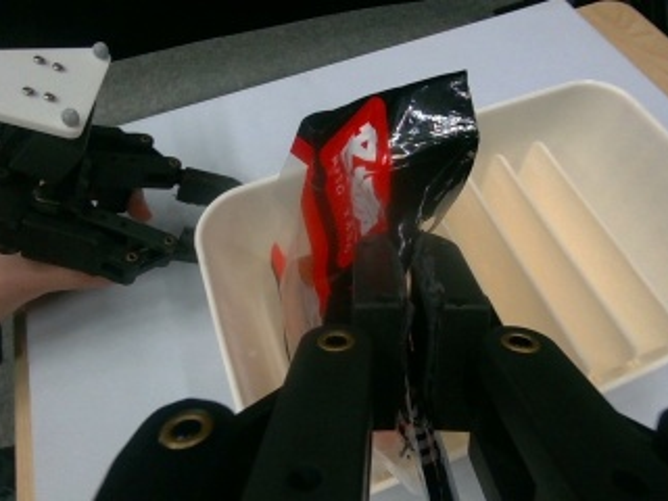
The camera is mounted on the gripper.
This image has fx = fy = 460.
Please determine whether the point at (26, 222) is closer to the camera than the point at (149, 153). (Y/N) Y
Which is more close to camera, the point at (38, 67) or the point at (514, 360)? the point at (514, 360)
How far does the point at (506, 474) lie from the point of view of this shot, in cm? 6.6 centimetres
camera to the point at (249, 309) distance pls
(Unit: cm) 25.7 centimetres
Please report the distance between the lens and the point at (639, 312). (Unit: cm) 22.1 centimetres
